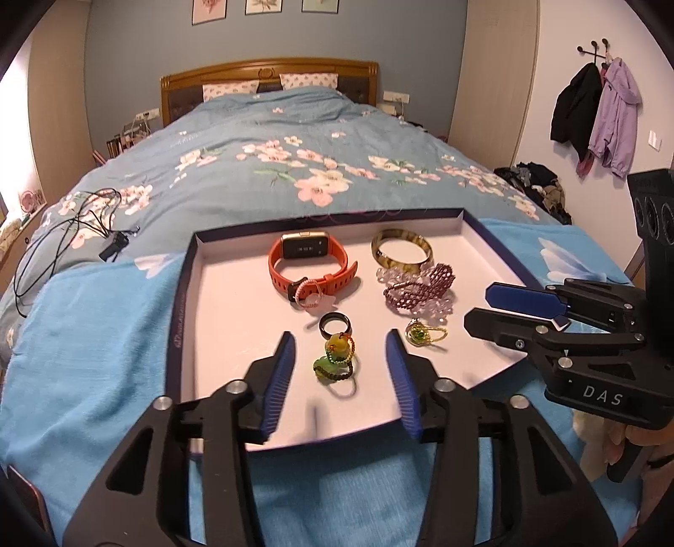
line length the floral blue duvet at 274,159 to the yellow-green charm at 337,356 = 51.1 cm
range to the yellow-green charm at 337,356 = 15.3 cm
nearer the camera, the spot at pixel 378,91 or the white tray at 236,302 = the white tray at 236,302
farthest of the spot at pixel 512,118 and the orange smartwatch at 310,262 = the spot at pixel 512,118
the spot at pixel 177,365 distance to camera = 12.4 cm
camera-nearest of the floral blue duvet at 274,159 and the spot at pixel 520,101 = the floral blue duvet at 274,159
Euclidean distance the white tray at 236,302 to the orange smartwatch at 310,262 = 7.5 cm
